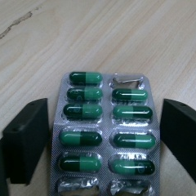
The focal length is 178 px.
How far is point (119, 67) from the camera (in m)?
0.124
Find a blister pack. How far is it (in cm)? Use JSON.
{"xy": [104, 135], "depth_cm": 9.6}
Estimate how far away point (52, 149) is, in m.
0.083
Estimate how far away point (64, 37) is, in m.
0.133
